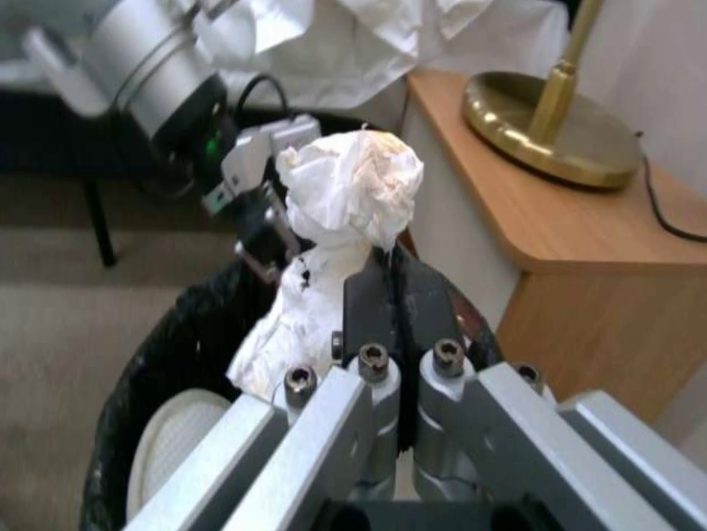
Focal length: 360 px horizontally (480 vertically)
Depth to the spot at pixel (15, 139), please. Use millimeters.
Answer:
approx. 590 mm
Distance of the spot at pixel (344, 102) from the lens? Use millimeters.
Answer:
approx. 614 mm
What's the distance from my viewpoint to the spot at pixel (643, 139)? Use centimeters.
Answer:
approx. 59.9 cm
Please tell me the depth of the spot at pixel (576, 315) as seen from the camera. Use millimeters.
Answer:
approx. 378 mm
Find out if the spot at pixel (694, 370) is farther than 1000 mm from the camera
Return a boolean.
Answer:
false
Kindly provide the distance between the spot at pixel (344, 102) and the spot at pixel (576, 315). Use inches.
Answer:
approx. 16.7 in
